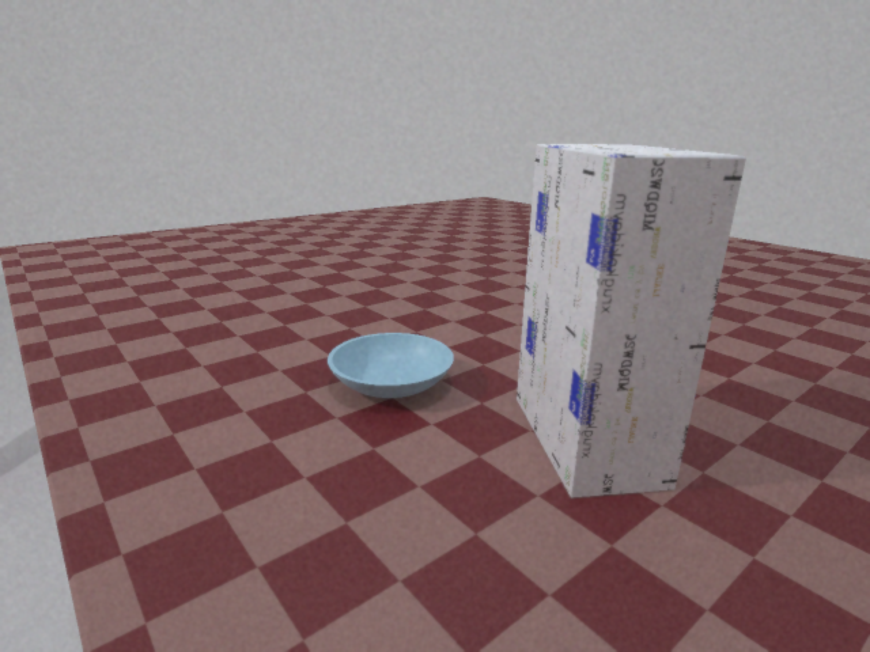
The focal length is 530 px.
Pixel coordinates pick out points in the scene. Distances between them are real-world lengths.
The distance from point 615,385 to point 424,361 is 16.5 centimeters.
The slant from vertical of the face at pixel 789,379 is 90 degrees.
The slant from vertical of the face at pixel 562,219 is 0 degrees.
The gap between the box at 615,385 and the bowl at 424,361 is 4.3 centimeters.
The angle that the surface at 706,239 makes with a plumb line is 0 degrees.
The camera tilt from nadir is 69 degrees.
